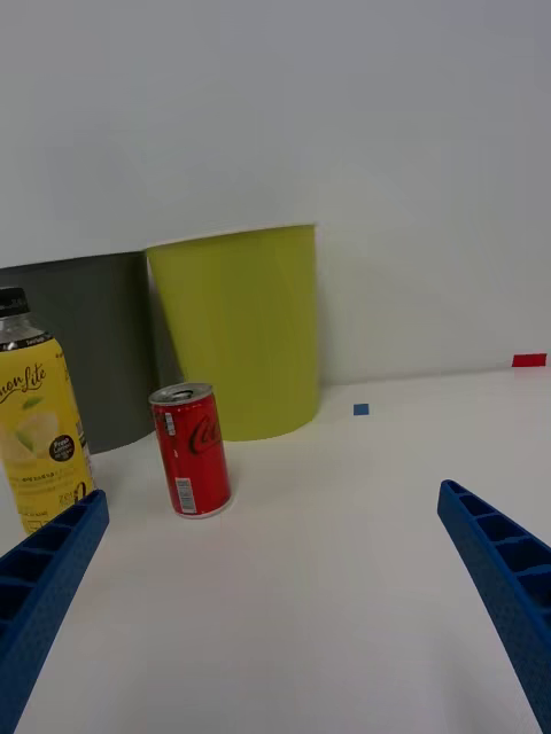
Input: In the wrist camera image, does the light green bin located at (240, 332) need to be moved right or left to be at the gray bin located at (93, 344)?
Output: left
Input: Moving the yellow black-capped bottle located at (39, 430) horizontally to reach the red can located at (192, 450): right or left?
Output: right
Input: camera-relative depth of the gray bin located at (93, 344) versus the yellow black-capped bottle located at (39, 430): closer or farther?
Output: farther
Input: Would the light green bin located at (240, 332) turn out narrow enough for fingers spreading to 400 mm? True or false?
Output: True
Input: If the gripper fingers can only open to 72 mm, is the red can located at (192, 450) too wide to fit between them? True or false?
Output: False
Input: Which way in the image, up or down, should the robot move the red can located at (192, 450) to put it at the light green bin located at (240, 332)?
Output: up
